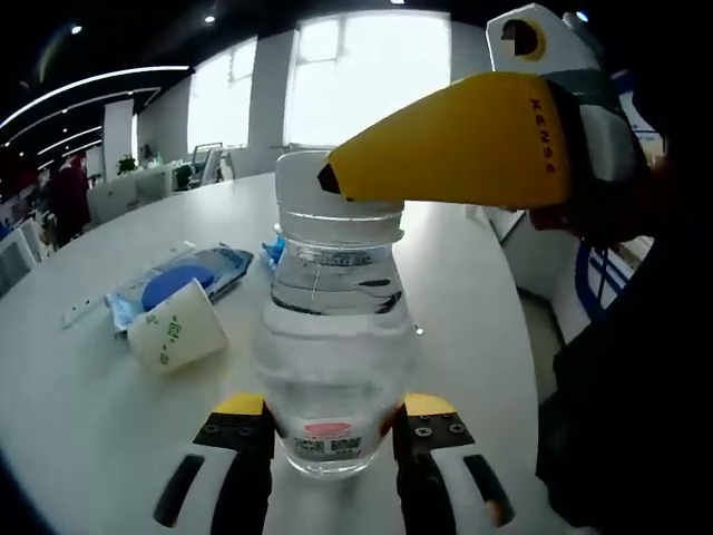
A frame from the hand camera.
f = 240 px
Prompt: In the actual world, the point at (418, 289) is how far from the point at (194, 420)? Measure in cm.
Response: About 32.3cm, straight-line.

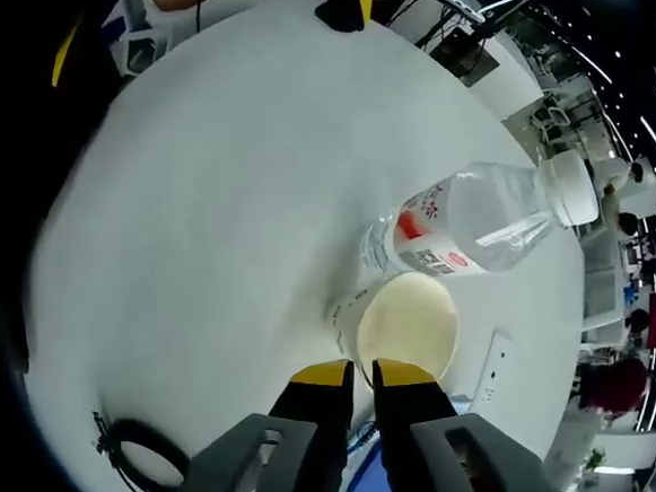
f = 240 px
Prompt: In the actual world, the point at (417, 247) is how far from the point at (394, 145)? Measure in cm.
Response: About 17.2cm, straight-line.

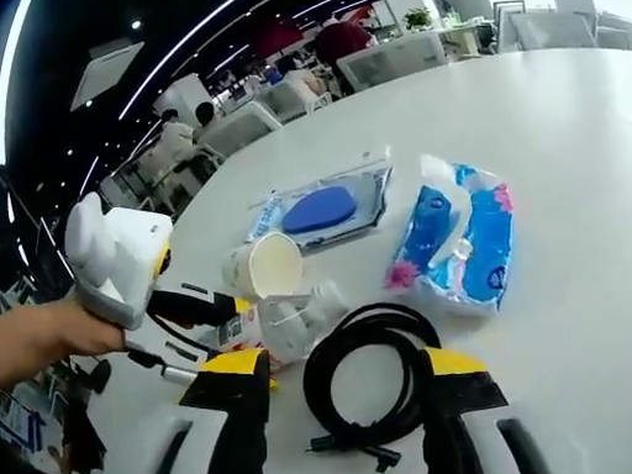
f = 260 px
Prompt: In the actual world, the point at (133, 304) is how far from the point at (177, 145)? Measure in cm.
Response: About 362.3cm, straight-line.

